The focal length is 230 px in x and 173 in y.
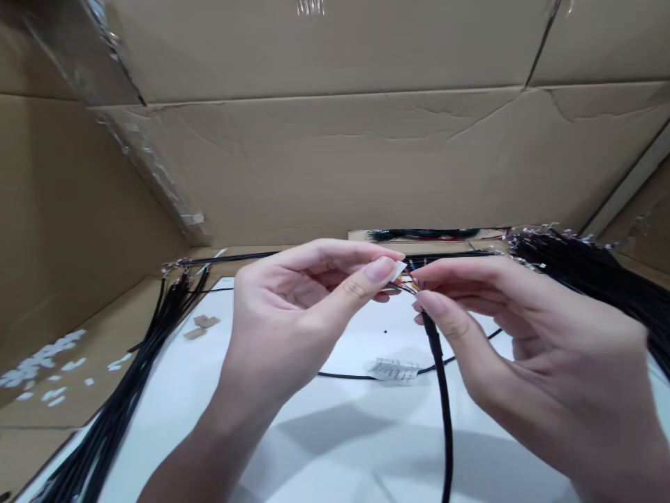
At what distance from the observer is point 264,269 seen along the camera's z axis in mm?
110

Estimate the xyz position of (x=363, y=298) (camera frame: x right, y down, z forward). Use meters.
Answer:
(0.013, 0.029, 0.104)

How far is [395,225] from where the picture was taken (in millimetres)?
636

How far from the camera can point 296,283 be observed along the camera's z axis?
0.124 metres

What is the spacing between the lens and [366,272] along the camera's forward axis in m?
0.109

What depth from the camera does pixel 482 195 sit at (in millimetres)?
545

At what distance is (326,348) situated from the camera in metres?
0.093

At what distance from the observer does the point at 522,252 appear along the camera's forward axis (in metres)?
0.553

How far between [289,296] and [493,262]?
103 mm

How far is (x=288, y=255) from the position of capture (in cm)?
11.5

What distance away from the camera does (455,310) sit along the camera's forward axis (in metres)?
0.099

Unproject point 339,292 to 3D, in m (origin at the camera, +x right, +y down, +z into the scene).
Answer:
(0.002, 0.025, 0.104)

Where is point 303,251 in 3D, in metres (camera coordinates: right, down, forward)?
(-0.016, 0.000, 0.115)
